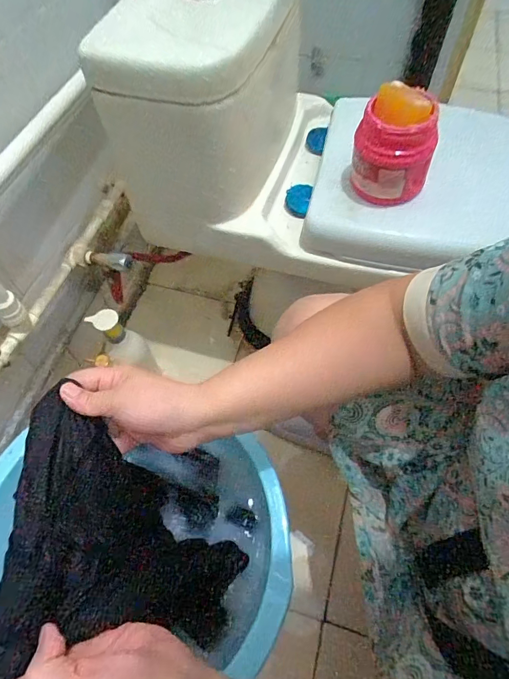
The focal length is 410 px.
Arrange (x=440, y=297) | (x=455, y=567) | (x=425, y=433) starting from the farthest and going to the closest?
(x=425, y=433)
(x=455, y=567)
(x=440, y=297)

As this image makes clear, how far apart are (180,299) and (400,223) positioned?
64.3 cm

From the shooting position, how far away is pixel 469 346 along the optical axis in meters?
0.310

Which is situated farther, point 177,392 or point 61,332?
point 61,332

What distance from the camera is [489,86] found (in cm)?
153.3

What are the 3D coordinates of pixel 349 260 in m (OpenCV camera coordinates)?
(0.136, -0.113, 0.586)

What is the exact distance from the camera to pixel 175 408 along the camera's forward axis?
318 millimetres

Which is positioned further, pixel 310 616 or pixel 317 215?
pixel 310 616

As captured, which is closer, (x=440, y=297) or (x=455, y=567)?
(x=440, y=297)

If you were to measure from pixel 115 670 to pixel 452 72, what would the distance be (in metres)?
1.343

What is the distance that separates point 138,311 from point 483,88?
1540 mm

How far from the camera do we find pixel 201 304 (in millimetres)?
1056

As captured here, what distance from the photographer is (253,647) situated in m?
0.395

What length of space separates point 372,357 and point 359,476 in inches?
8.52

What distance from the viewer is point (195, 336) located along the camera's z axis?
103.6 cm

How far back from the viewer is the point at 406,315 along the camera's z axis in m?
0.345

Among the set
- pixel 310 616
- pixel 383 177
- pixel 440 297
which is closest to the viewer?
pixel 440 297

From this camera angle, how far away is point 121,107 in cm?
48.8

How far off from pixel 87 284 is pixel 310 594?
2.304 ft

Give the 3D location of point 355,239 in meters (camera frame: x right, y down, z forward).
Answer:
(0.140, -0.139, 0.568)

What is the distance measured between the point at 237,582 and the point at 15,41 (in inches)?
33.98

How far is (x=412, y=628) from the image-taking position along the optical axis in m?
0.412

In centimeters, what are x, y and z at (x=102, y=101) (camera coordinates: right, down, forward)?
(-18.3, -28.7, 49.3)
